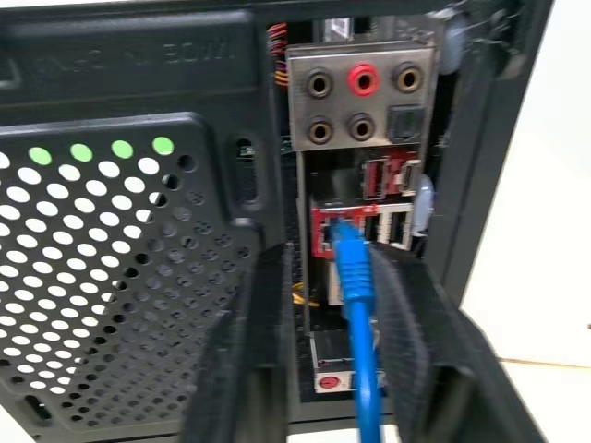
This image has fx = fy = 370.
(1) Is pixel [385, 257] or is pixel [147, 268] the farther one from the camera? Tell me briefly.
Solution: That's pixel [147, 268].
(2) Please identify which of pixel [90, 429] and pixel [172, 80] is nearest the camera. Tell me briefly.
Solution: I'd say pixel [172, 80].
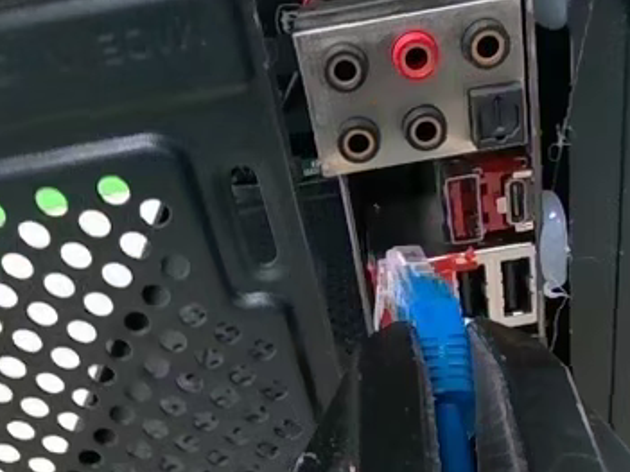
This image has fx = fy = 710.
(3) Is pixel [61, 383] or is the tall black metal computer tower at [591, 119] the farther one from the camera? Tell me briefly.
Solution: That's pixel [61, 383].
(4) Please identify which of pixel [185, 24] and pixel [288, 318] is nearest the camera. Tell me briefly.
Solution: I'd say pixel [185, 24].
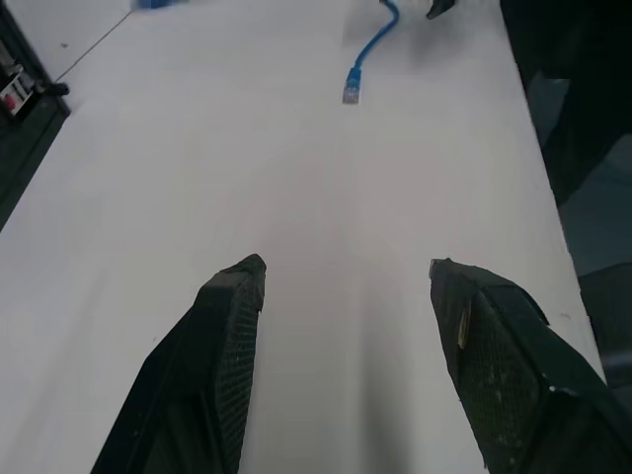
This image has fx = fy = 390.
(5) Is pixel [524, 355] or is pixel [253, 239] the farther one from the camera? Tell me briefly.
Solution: That's pixel [253, 239].
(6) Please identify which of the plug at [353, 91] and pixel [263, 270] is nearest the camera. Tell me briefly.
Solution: I'd say pixel [263, 270].
